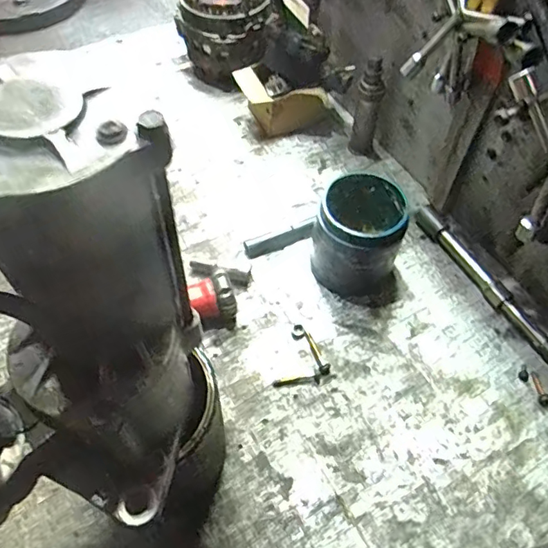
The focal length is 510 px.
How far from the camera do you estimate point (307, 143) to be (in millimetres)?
700

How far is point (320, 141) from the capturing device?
2.302 ft

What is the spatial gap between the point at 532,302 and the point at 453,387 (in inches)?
5.64

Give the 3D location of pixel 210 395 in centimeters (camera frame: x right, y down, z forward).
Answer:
(-4.4, 8.5, 35.8)

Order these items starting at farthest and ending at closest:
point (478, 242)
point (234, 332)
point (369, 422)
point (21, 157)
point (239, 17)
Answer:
point (239, 17)
point (478, 242)
point (234, 332)
point (369, 422)
point (21, 157)

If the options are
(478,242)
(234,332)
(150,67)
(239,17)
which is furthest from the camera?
(150,67)

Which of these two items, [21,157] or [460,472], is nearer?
[21,157]

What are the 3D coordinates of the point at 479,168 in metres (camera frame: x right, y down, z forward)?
(0.223, -0.114, 0.554)

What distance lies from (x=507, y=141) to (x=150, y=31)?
0.633 meters

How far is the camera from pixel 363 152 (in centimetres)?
68.8

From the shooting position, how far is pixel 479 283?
1.862ft

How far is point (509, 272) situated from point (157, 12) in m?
0.782

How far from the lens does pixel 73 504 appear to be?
43.8 cm

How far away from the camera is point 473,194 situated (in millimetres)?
579

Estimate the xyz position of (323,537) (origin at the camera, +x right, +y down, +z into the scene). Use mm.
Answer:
(41, 220, 427)

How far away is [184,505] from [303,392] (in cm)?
14.7

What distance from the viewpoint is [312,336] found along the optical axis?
0.533 m

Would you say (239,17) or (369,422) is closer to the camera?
(369,422)

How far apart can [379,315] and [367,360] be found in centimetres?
5.6

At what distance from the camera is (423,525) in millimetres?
434

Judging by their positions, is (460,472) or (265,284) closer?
(460,472)

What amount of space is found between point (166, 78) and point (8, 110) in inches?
25.10

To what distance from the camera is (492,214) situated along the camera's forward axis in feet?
1.852
